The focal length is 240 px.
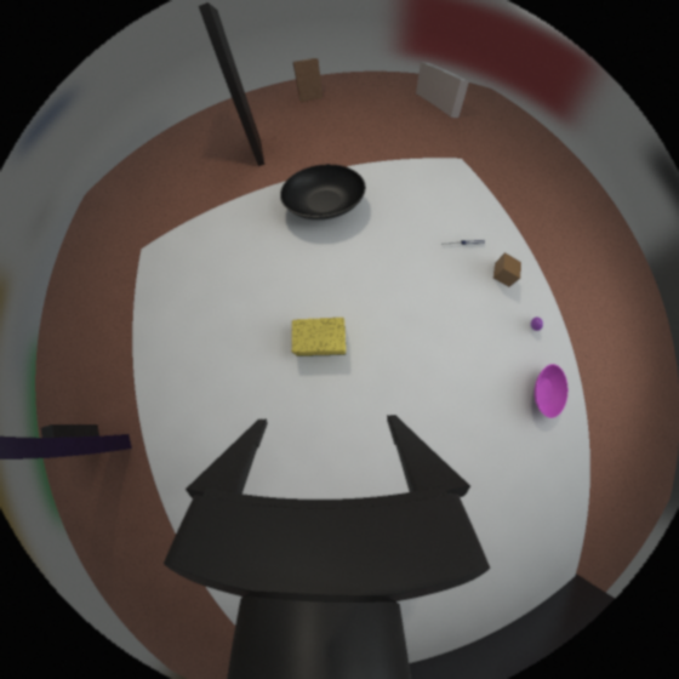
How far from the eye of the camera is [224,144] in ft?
5.172

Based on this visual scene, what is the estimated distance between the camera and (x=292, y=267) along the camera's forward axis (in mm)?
456

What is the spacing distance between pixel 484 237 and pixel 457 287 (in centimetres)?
18.2

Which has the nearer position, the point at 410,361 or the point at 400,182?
the point at 410,361

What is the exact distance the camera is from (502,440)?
35.4 centimetres

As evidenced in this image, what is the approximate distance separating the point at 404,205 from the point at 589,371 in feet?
5.503

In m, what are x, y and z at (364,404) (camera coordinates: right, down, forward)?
(0.042, 0.110, 0.389)

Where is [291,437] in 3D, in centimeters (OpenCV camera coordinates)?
(-8.4, 17.1, 38.2)

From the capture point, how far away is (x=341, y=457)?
370mm

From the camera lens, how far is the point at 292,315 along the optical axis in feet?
1.417

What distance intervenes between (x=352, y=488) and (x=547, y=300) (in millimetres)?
607

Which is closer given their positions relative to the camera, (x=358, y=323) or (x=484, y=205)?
(x=358, y=323)

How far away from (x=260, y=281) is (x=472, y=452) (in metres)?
0.535

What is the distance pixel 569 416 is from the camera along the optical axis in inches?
13.59

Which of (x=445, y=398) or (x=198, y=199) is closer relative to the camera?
(x=445, y=398)

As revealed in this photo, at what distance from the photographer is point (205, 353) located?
1.395ft

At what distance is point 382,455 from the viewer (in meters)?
0.367
